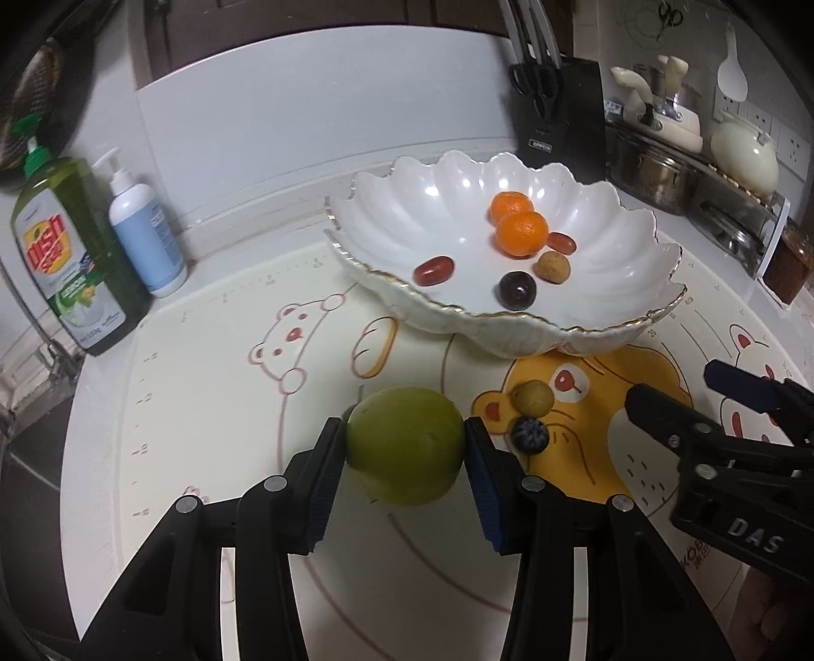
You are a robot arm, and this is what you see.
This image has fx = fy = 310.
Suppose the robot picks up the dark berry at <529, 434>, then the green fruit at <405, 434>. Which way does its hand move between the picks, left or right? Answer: Left
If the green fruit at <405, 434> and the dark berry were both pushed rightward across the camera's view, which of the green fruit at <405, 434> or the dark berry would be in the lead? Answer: The dark berry
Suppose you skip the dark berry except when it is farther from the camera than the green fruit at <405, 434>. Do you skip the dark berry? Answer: No
